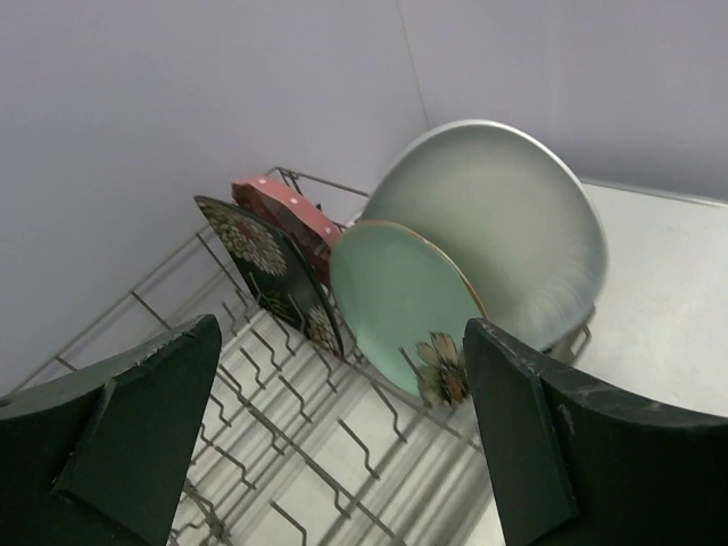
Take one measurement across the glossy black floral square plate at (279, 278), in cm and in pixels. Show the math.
Physical size ≈ 20.8 cm
Opposite edges: (228, 204), (332, 353)
Apparent size = sqrt((332 - 228)^2 + (353 - 204)^2) = 182 px
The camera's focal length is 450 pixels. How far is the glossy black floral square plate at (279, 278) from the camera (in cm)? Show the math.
Distance = focal length * physical size / apparent size = 450 * 20.8 / 182 = 51.4 cm
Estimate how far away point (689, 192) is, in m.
0.602
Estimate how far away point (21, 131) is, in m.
0.427
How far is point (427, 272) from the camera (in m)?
0.379
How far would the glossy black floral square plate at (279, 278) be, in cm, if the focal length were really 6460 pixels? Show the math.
Distance = focal length * physical size / apparent size = 6460 * 20.8 / 182 = 738.3 cm
